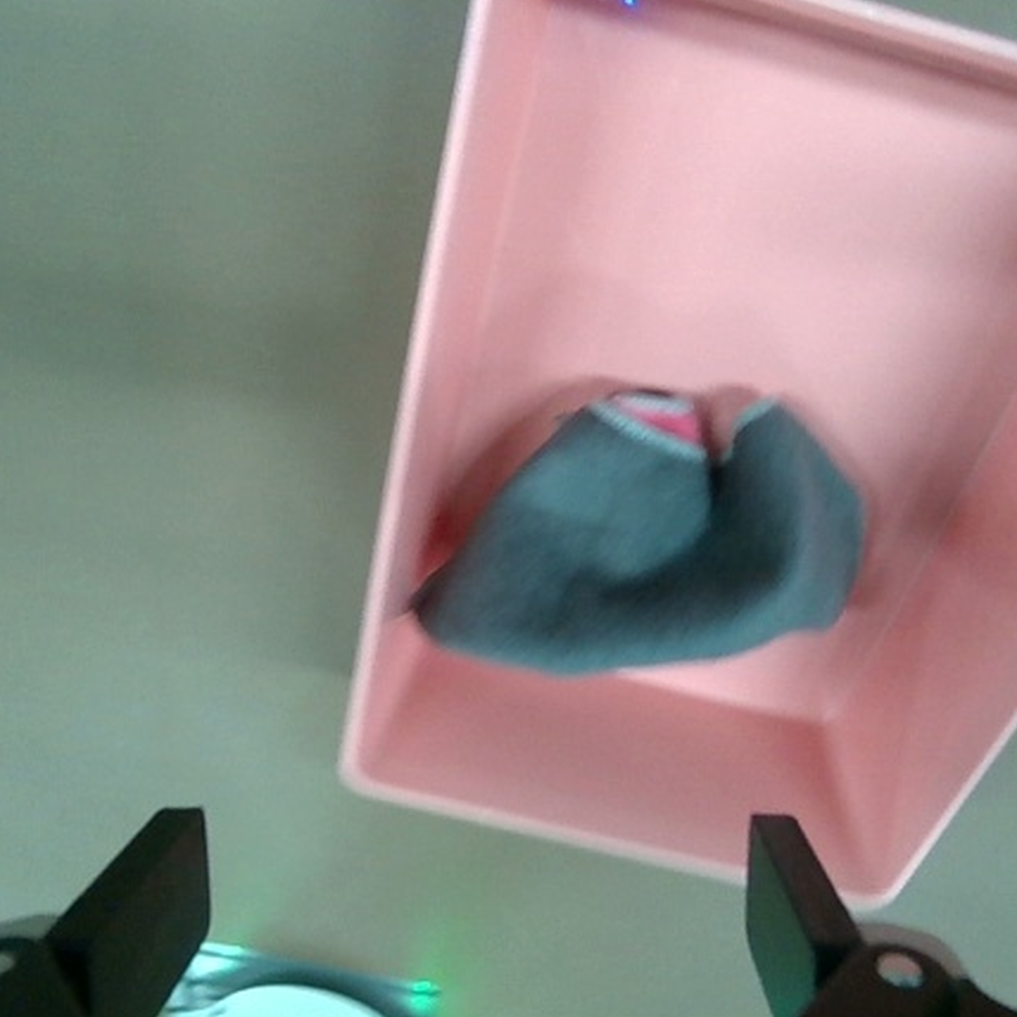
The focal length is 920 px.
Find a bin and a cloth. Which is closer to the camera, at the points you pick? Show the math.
Bin: at (899, 212), depth ≈ 34.3 cm
Cloth: at (649, 554), depth ≈ 38.2 cm
Depths: 34.3 < 38.2
Closer to the camera: bin
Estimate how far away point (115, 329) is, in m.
0.397
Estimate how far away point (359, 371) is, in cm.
39.8
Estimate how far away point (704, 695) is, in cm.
47.0
